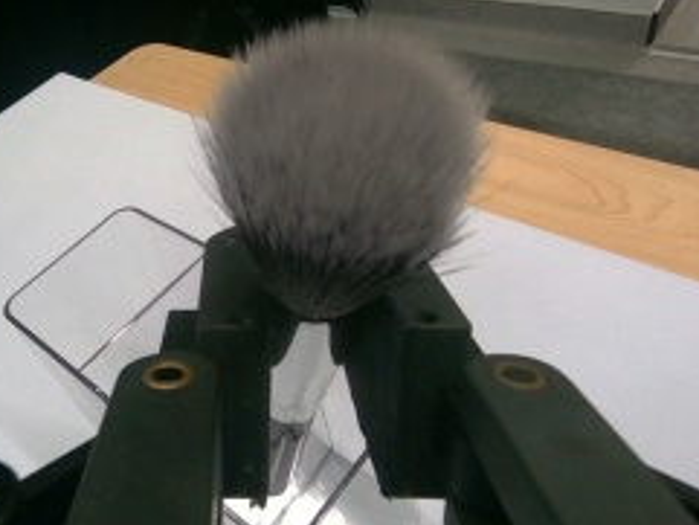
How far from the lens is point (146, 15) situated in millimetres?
1112

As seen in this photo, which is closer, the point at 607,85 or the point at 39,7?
the point at 39,7

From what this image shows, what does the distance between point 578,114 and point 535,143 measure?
3.966ft

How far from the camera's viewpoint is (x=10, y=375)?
307 millimetres

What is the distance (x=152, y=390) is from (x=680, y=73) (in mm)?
1759

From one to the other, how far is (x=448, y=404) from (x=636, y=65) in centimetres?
175.1

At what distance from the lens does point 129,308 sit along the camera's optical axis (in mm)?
239

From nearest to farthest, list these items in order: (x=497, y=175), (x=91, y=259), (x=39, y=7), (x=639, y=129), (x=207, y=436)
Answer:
1. (x=207, y=436)
2. (x=91, y=259)
3. (x=497, y=175)
4. (x=39, y=7)
5. (x=639, y=129)

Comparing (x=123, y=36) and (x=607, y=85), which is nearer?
(x=123, y=36)

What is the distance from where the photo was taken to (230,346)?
0.076m

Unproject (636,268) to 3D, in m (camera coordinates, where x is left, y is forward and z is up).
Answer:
(-0.131, 0.318, -0.002)

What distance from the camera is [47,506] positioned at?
61 millimetres

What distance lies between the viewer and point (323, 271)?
0.258ft

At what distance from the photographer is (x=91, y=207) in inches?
15.53

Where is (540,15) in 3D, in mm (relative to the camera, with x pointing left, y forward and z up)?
(-494, 1745, 651)

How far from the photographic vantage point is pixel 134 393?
66 millimetres

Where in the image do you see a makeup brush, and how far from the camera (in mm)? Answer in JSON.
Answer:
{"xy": [343, 178], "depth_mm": 73}

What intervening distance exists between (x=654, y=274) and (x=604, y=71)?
4.849 ft
